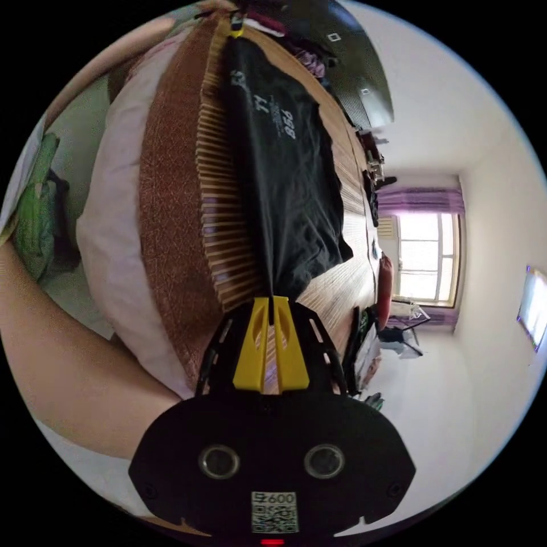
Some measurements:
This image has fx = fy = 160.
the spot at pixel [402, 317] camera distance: 4.09m
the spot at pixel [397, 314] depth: 4.15m
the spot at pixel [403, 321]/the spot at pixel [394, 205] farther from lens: the spot at pixel [394, 205]
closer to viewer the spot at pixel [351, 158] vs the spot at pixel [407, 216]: the spot at pixel [351, 158]
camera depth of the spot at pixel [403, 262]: 5.25m
